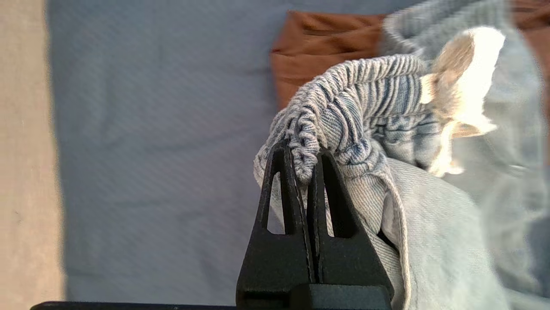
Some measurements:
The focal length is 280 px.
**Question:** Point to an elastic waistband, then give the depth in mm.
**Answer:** (344,99), 134 mm

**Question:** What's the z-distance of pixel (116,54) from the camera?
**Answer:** About 253 mm

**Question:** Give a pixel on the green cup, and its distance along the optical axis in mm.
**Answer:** Not found

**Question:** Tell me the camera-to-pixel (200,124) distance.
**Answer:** About 269 mm

